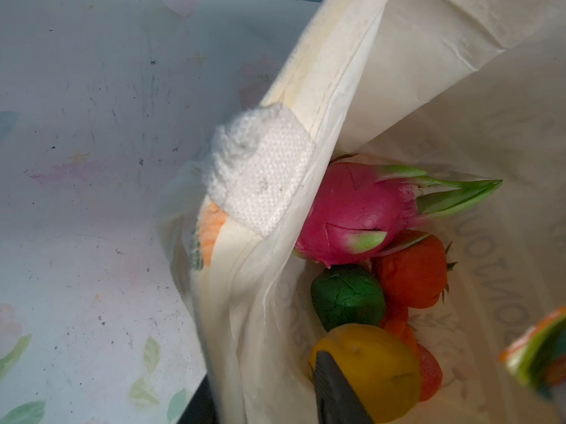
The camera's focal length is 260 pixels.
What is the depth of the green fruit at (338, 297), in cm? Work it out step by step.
True size ≈ 5.8 cm
Edge pixels: (312, 300), (383, 292)
Size in pixels = √((383 − 312)² + (300 − 292)²) = 71 px
Distance = focal length × true size ÷ size in pixels = 260 × 5.8 ÷ 71 = 21.2 cm
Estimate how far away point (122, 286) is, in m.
0.275
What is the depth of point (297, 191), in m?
0.082
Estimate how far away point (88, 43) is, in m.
0.332
